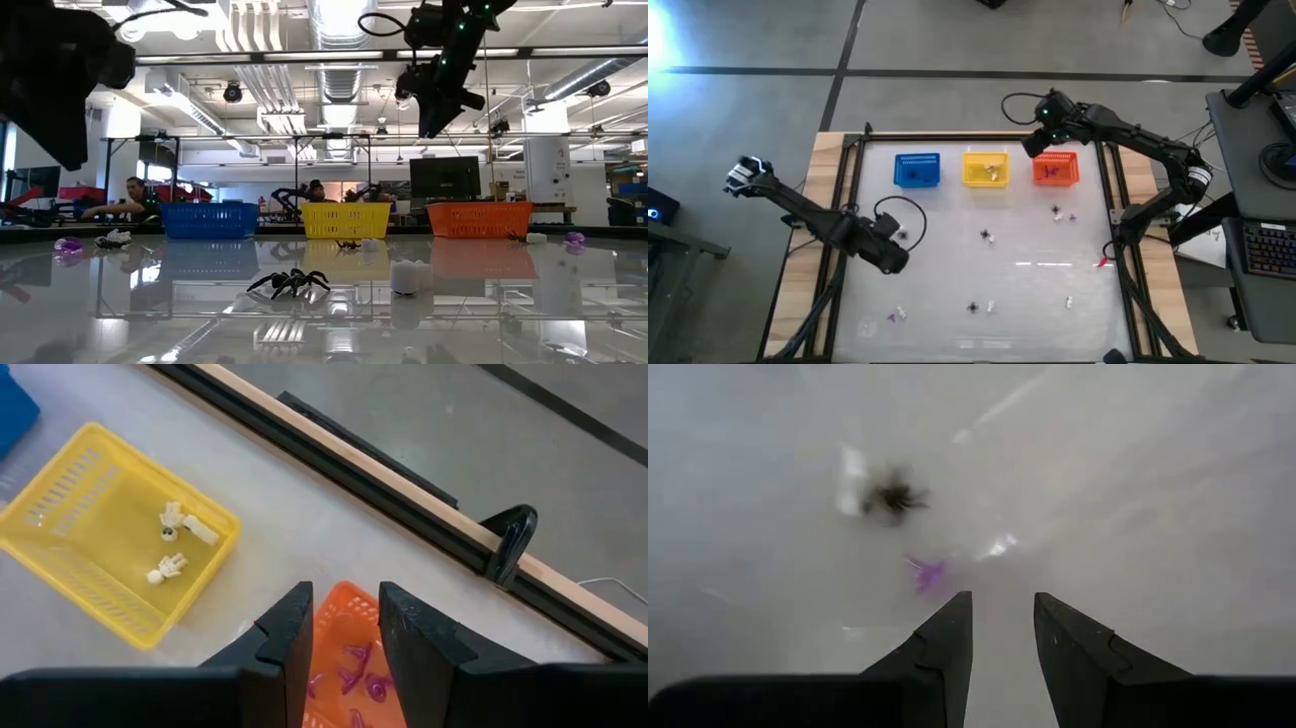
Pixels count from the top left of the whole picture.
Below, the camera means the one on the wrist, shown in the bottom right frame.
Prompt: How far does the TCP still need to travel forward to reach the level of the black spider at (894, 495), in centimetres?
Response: It's 8 centimetres.

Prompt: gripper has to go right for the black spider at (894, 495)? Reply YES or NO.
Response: NO.

